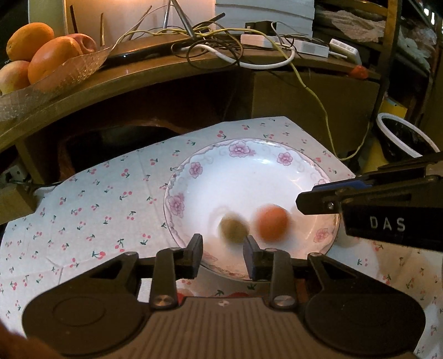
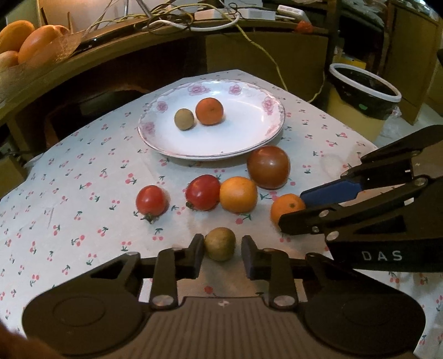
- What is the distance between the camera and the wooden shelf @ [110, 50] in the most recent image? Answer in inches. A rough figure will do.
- In camera coordinates, the wooden shelf @ [110, 50] in the most recent image has a depth of 9 inches.
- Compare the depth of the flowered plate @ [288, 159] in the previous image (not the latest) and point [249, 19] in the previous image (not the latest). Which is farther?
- Of the flowered plate @ [288, 159] in the previous image (not the latest) and point [249, 19] in the previous image (not the latest), the more distant from the viewpoint is point [249, 19] in the previous image (not the latest).
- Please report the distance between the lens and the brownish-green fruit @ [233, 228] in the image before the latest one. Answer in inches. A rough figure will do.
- By my estimate, the brownish-green fruit @ [233, 228] in the image before the latest one is 8 inches from the camera.
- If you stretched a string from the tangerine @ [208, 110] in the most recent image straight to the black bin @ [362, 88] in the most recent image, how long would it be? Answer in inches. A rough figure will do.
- From the tangerine @ [208, 110] in the most recent image to the black bin @ [362, 88] in the most recent image it is 18 inches.
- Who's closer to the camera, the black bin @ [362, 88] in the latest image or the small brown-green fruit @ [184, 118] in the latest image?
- Weighing the black bin @ [362, 88] in the latest image against the small brown-green fruit @ [184, 118] in the latest image for camera distance, the nearer is the small brown-green fruit.
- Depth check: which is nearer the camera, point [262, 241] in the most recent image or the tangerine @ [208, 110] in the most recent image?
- Looking at point [262, 241] in the most recent image and the tangerine @ [208, 110] in the most recent image, the camera sits closer to point [262, 241] in the most recent image.
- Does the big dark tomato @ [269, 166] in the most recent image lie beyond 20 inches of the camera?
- No
